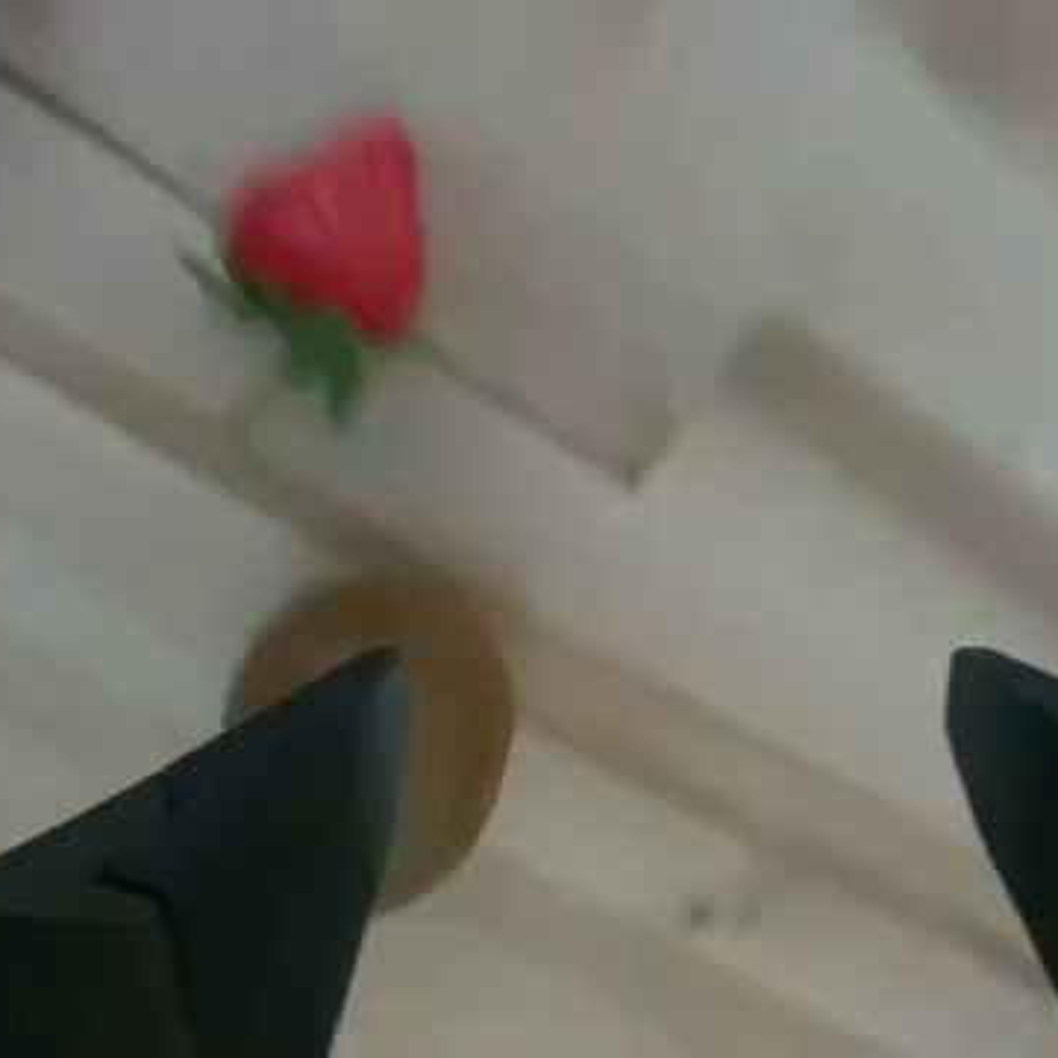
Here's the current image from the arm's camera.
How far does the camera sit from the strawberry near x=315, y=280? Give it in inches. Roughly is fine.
6
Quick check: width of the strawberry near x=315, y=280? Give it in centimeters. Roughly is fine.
3
